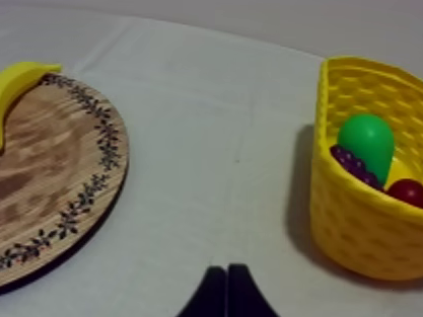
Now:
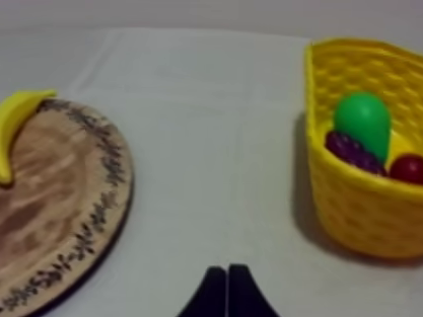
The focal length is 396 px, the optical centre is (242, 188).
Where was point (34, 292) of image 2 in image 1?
[9, 264]
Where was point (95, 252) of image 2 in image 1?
[78, 233]
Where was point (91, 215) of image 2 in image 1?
[80, 194]
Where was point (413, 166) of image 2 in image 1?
[411, 192]
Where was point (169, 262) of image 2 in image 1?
[154, 255]
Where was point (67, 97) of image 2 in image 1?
[71, 75]
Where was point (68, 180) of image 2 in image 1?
[60, 157]
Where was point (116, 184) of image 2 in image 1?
[109, 168]
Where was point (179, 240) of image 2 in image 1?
[166, 234]
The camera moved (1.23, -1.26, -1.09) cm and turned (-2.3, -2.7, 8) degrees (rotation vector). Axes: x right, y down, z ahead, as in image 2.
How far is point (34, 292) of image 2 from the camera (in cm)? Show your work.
In image 1: (9, 264)
Lens distortion: too large to triangulate
Depth ≈ 27.9 cm
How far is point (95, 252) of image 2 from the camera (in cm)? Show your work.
In image 1: (78, 233)
Lens distortion: too large to triangulate
Depth ≈ 30.8 cm
